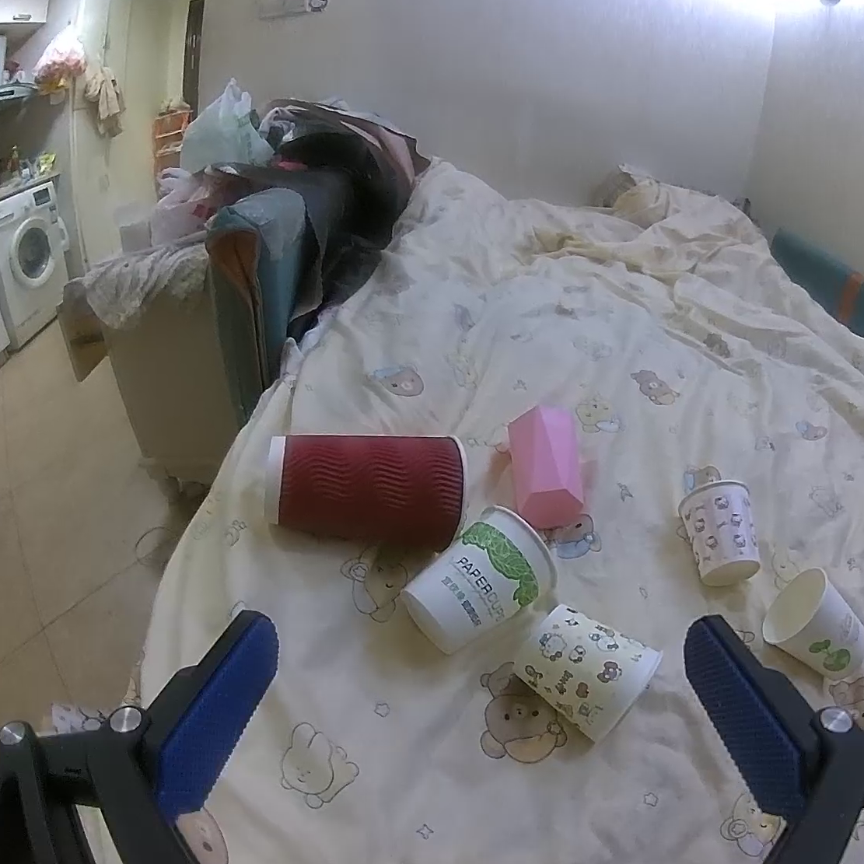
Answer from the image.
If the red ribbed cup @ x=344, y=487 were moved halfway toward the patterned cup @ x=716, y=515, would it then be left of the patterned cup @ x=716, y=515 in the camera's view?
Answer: Yes.
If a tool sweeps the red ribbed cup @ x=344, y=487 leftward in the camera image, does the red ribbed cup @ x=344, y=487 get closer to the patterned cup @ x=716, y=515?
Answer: No.
